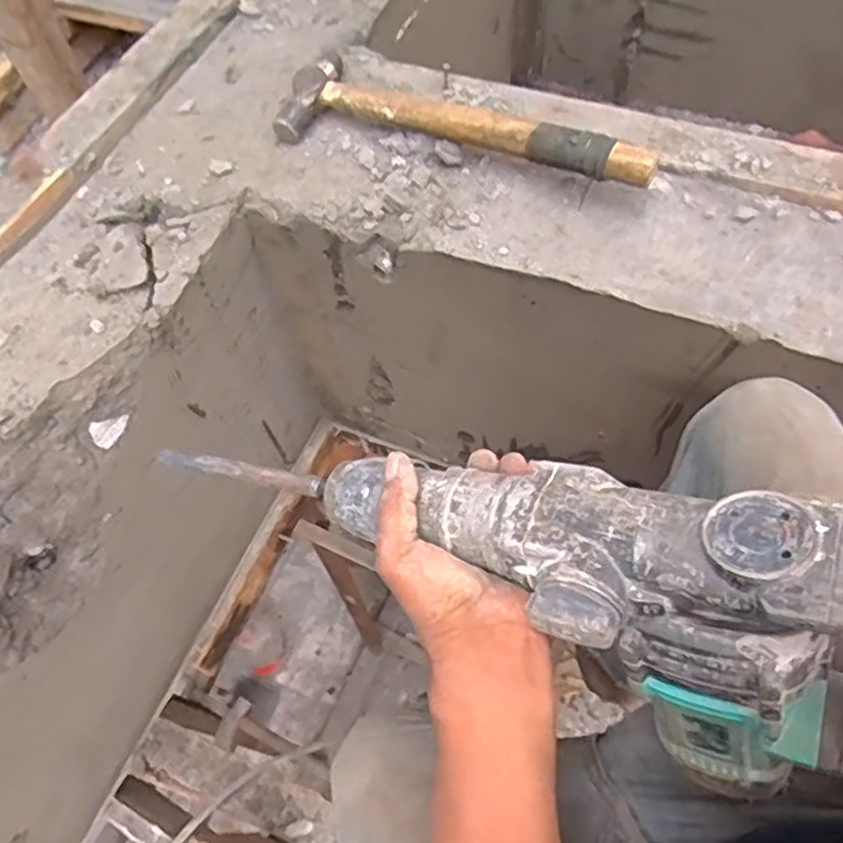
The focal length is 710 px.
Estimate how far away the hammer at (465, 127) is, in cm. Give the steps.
Edge pixels: (278, 112), (657, 160)
Real span across the view ≈ 33.2 cm
Apparent span = √((657 − 278)² + (160 − 112)²) = 382 px
Distance from the camera = focal length × real span / apparent span = 710 × 33.2 / 382 = 61.7 cm
